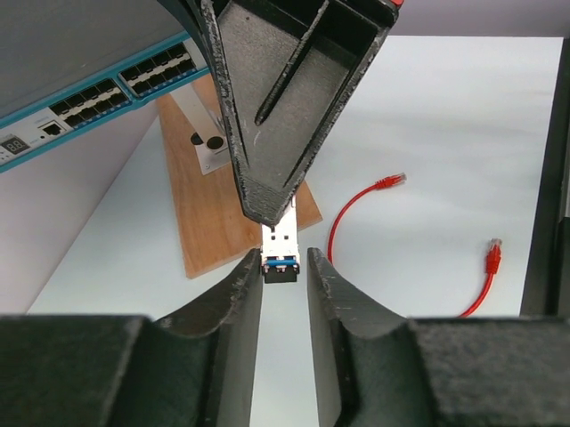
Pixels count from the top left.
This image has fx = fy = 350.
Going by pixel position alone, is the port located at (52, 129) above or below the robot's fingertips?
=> In the image, the port located at (52, 129) is above the robot's fingertips.
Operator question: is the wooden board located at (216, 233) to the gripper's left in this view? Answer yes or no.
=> Yes
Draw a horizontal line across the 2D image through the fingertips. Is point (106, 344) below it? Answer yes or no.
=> Yes.
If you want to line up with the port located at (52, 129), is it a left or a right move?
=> The side of the gripper that the port located at (52, 129) is on is the left.
